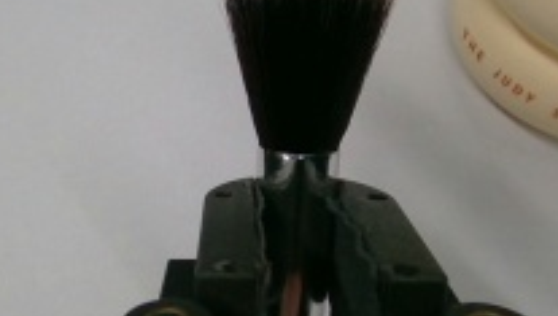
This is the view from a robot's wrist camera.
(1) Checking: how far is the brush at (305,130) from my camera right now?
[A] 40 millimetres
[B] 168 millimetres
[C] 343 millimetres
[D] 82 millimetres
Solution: [D] 82 millimetres
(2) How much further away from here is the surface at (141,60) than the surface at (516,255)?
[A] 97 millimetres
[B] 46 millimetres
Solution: [B] 46 millimetres
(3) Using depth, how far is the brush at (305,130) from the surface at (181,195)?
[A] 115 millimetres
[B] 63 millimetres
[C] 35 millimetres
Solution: [A] 115 millimetres
